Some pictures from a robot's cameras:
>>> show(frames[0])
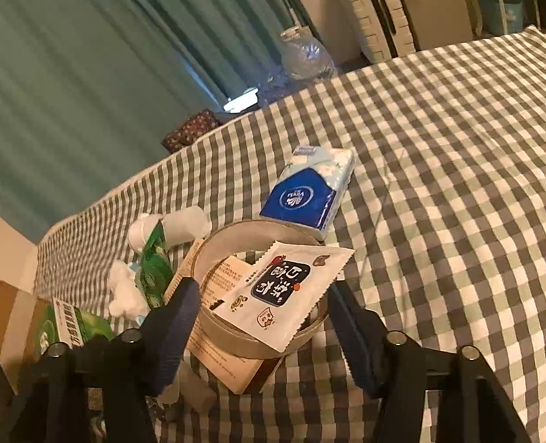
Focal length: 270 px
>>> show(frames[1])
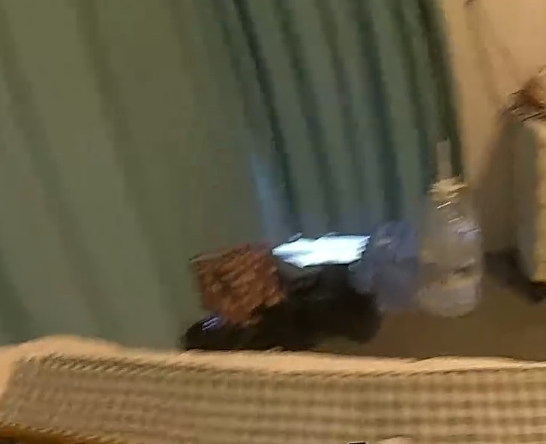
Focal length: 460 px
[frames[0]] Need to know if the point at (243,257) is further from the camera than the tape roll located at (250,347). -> yes
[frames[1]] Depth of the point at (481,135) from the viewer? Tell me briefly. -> About 68.6 inches from the camera.
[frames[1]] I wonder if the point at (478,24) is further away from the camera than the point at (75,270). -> yes
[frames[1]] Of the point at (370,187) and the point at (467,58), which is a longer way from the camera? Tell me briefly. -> The point at (370,187), I'd say.
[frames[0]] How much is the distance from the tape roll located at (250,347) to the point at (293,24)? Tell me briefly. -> Roughly 71.6 inches.
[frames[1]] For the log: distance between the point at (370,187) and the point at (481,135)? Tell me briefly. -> Roughly 21.7 inches.
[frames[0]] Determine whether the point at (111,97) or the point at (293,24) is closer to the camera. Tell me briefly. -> Going with the point at (111,97).
